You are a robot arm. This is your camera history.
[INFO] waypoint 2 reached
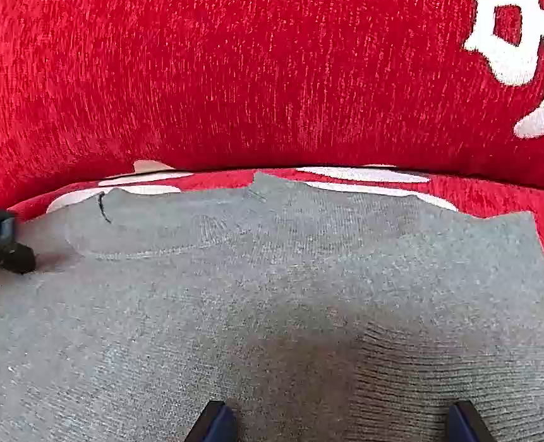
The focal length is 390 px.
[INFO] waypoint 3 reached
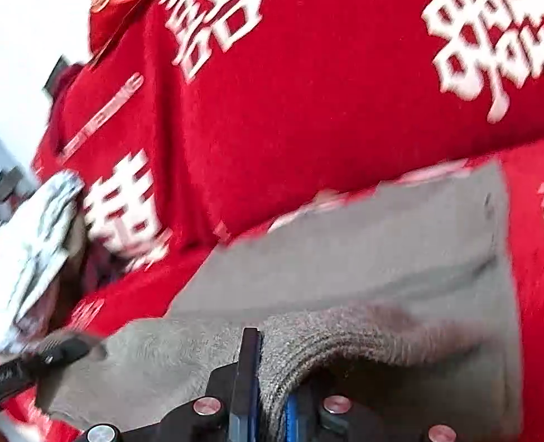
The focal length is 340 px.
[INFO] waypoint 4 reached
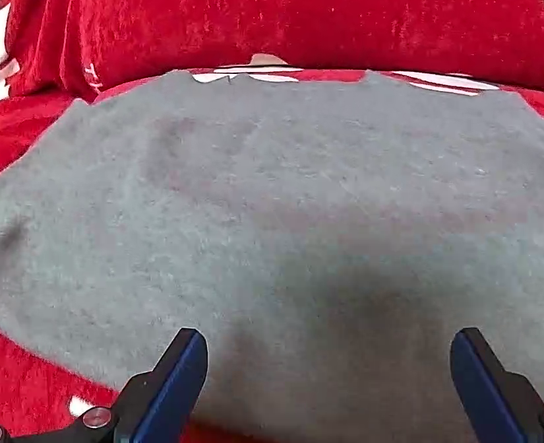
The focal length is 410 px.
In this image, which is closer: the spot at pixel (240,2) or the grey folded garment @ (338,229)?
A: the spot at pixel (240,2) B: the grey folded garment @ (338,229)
B

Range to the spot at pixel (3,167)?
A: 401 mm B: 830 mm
A

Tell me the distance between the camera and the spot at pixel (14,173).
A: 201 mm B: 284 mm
B

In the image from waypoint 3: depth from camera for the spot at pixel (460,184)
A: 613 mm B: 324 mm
B

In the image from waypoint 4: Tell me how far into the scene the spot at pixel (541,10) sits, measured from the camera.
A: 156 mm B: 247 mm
B

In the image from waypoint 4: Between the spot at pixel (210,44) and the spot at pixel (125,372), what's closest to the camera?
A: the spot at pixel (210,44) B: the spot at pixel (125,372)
B

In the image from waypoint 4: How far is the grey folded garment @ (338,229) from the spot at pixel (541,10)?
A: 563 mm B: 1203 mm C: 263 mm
C

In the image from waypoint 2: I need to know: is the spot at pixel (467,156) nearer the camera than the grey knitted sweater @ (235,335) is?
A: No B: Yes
A

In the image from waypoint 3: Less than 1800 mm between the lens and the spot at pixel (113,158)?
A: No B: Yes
B

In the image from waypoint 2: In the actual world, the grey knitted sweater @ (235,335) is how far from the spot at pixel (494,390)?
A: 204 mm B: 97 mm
B

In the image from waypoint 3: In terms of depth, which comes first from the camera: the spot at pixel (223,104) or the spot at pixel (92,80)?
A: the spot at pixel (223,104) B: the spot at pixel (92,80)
A

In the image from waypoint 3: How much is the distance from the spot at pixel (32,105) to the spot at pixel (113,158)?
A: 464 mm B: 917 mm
B

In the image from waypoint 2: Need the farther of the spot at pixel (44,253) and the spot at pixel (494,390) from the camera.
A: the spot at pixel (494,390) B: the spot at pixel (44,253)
B

